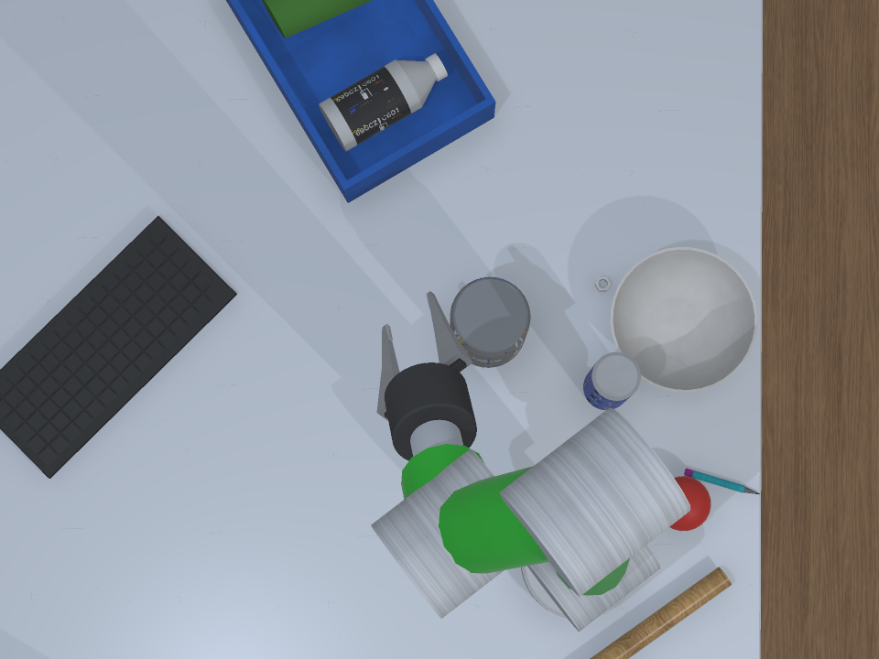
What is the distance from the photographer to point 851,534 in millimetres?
2853

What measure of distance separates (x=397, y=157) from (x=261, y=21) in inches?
10.05

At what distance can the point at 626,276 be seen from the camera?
6.600 ft

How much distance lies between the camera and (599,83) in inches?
82.84

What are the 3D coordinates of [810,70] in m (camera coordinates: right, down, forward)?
(0.615, -0.428, 2.950)

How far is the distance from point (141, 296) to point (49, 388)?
149 millimetres

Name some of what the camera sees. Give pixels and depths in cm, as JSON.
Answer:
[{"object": "pen", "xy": [718, 481], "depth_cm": 203.5}, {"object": "bowl", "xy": [684, 318], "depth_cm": 206.4}]

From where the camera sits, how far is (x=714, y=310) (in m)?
2.061

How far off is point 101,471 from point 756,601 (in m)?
0.764

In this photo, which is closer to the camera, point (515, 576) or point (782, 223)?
point (515, 576)

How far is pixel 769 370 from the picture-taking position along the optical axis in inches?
113.67

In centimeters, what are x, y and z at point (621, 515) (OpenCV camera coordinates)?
(13.4, 13.7, 131.4)

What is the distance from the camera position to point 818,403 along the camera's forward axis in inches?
113.38

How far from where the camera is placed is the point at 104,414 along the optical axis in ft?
6.704

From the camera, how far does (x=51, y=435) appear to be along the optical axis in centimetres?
203.7

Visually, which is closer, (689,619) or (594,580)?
(594,580)

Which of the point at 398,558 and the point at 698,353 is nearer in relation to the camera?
the point at 398,558

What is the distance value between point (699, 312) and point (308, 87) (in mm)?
530
